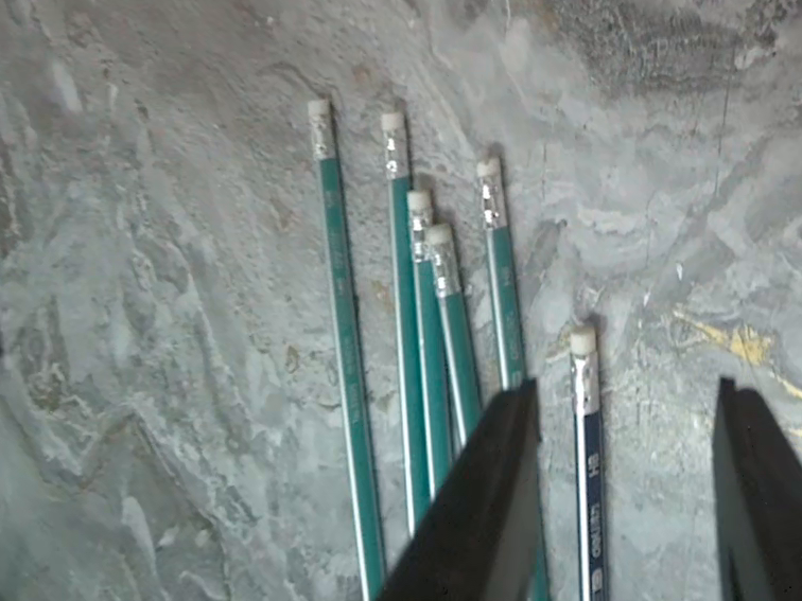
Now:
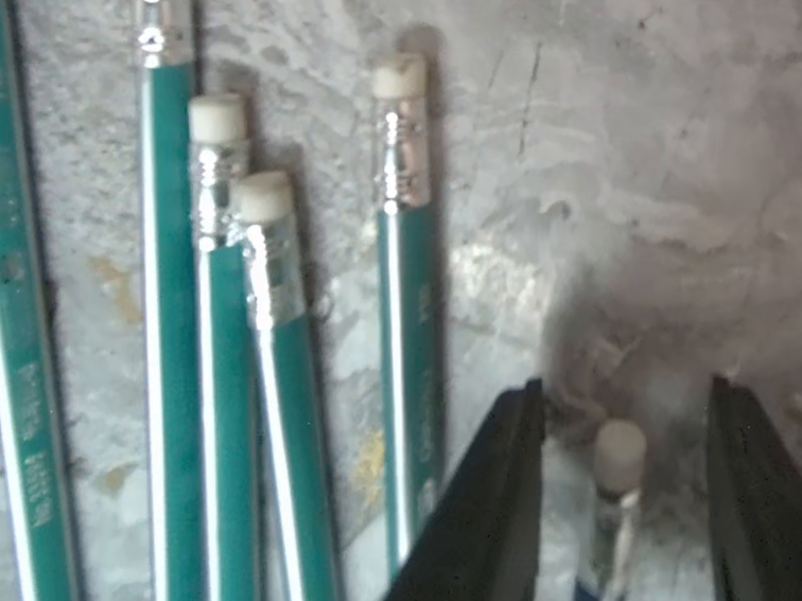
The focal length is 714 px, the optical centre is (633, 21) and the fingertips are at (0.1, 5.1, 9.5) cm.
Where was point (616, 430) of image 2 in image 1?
[600, 336]
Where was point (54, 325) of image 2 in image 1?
[358, 319]
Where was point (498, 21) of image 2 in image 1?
[527, 135]
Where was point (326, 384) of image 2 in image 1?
[472, 332]
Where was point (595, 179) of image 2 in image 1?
[575, 205]
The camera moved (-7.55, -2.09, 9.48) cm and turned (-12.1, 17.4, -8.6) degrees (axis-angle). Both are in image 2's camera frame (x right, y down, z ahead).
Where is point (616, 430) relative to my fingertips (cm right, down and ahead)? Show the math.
Same point in image 1: (600, 336)
Lens distortion: small
Corrected for the turn = (600, 336) rotated by (12.1, -17.4, 8.6) degrees = (346, 159)
Shift in y = 159 − 430 = -271 px
Pixels from centre = 159 − 21 = 138 px
Depth = (focal length × move down − pixels from centre × move ahead) ÷ shift = (714 × (-2.09) − 138 × 9.48) ÷ (-271) = (-1492.26 − 1308.24) ÷ (-271) = -2800.5 ÷ (-271) = 10.3 cm
Right of the camera ≈ -0.2 cm
Down from the camera ≈ 5.5 cm
From the fingertips = (right, down, depth) − fingertips = (-0.2, 5.5, 10.3) − (0.1, 5.1, 9.5) = (-0.3, 0.4, 0.8) cm
Between the fingers? yes
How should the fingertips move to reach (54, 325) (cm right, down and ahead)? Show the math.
Same point in image 1: (358, 319)
Lens distortion: small, but non-square pixels can throw off triangulation
Depth by eye ≈ 11.5 cm
Right of the camera ≈ -9.3 cm
Down from the camera ≈ 4.6 cm
From the fingertips = (right, down, depth) − fingertips = (-9.3, 4.6, 11.5) − (0.1, 5.1, 9.5) = (-9.4, -0.5, 2.0) cm
Between the fingers? no
